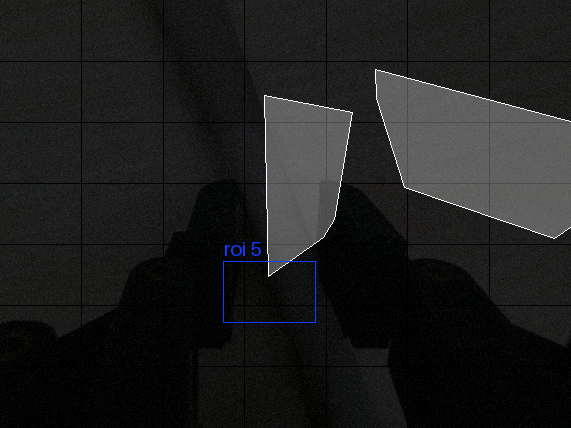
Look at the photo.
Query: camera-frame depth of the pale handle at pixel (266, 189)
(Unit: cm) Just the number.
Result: 9.4
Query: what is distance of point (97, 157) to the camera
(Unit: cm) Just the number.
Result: 11.5
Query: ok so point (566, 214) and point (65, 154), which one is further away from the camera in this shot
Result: point (566, 214)
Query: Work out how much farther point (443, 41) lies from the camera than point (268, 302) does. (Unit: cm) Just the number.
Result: 2.4
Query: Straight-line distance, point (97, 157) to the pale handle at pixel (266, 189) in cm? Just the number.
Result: 5.8
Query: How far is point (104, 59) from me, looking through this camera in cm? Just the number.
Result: 12.0
